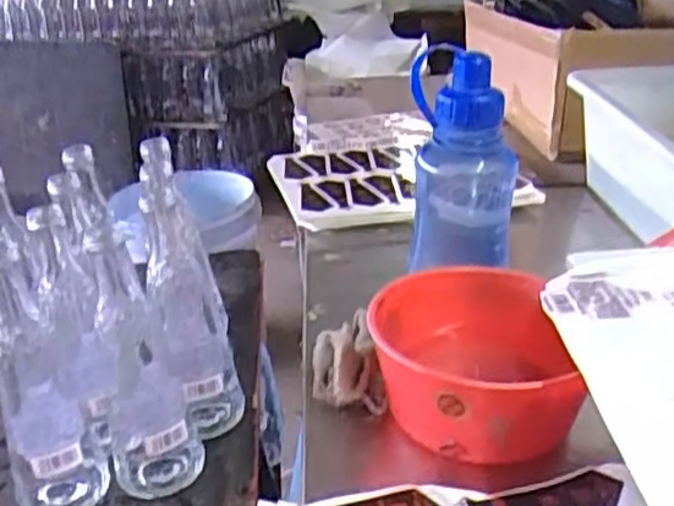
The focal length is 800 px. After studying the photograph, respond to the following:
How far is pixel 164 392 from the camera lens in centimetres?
60.0

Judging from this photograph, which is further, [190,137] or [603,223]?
[190,137]

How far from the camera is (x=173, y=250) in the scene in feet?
2.100

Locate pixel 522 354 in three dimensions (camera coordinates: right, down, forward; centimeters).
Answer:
(15.5, 8.4, 66.8)

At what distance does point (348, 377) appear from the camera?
630 millimetres

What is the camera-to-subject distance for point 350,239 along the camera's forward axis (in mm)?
963

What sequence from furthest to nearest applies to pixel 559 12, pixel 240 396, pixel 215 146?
pixel 215 146, pixel 559 12, pixel 240 396

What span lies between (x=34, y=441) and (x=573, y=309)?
396mm

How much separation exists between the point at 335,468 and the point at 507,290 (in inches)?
8.03

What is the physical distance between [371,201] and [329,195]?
6.2 centimetres

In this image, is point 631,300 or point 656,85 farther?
point 656,85

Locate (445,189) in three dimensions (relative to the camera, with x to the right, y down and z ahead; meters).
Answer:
(0.112, -0.065, 0.821)

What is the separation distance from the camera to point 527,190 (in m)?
1.041

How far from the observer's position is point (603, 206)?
1.063m

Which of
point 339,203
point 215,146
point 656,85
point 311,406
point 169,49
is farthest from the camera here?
point 215,146

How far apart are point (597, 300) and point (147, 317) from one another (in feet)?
1.070

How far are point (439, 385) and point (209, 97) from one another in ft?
6.827

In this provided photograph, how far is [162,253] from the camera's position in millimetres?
634

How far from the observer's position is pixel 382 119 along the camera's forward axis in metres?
1.442

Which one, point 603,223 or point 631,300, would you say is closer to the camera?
point 631,300

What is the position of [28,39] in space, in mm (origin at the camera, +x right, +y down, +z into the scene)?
(-1007, -696, 2599)

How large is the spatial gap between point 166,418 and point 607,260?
35.5 centimetres

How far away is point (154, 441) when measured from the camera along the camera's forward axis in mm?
597
